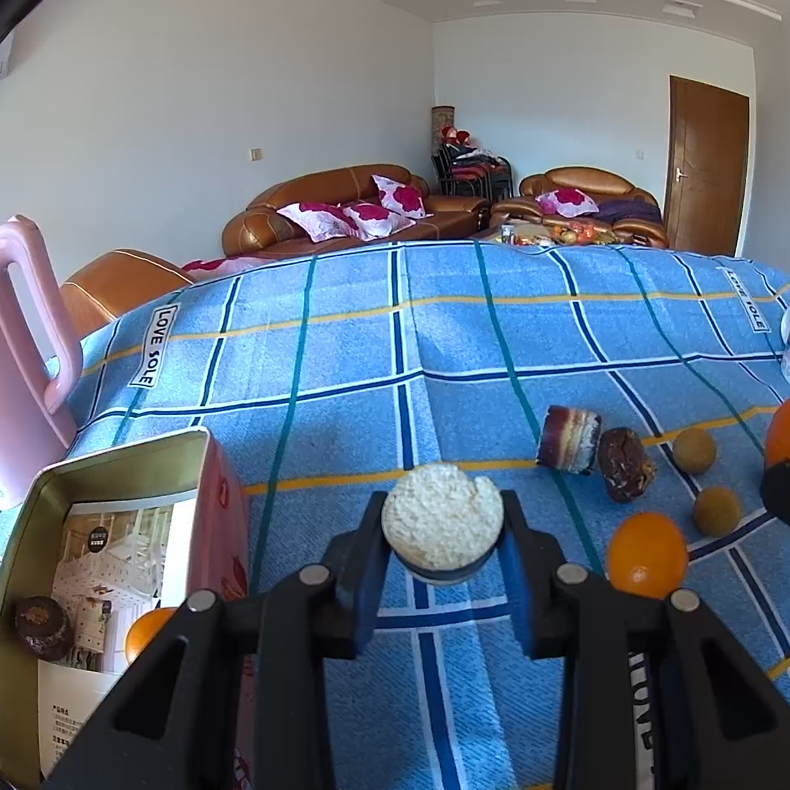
<question>Is the white-topped round cake narrow enough to fit between fingers with a 0.02 m opening? (Y/N)</question>
<answer>N.</answer>
<question>Seen from the camera, does the blue checked cloth near (454, 354) appear closer or farther than the white-topped round cake?</question>
<answer>Farther.</answer>
<question>Tell me whether the white-topped round cake needs to go down or up in the image to reach the blue checked cloth near (454, 354).</question>
<answer>Up.</answer>
